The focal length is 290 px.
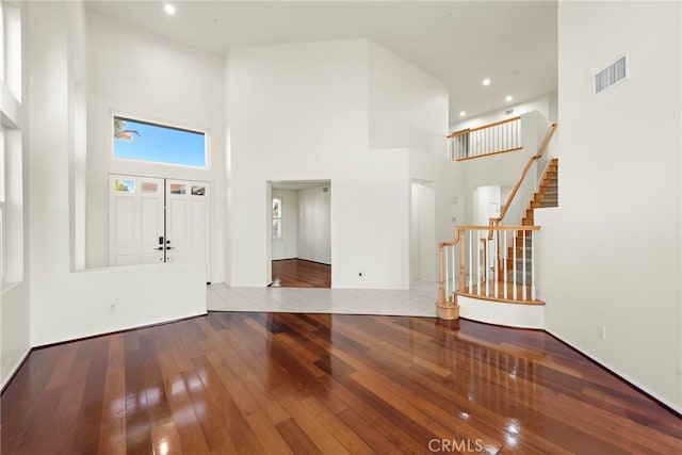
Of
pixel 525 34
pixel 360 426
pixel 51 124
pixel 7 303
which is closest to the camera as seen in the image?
pixel 360 426

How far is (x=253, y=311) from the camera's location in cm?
426

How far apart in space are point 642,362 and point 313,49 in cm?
654

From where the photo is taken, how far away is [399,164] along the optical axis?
5.64 m

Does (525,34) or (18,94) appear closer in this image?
(18,94)

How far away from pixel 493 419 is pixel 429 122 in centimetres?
662

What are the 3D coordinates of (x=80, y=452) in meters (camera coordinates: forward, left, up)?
(1.66, 1.50, -1.29)

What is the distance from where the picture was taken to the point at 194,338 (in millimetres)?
3305

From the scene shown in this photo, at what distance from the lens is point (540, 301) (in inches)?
139

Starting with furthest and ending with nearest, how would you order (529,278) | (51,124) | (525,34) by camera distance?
(525,34), (529,278), (51,124)

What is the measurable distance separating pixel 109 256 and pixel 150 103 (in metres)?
2.91

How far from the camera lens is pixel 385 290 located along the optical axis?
550 cm

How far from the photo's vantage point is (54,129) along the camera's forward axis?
3133mm

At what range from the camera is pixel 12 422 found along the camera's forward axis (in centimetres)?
191

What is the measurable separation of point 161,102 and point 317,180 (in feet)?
10.9

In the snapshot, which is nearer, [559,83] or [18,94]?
[18,94]

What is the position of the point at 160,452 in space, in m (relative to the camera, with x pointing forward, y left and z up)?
(1.65, 1.03, -1.29)

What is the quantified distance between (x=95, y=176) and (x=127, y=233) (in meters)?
1.08

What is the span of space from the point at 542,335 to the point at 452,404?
6.55 ft

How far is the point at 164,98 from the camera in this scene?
5.61 metres

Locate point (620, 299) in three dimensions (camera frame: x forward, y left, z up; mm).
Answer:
(2486, -2411, -625)

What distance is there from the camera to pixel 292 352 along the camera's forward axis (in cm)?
293

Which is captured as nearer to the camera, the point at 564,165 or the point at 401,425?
the point at 401,425
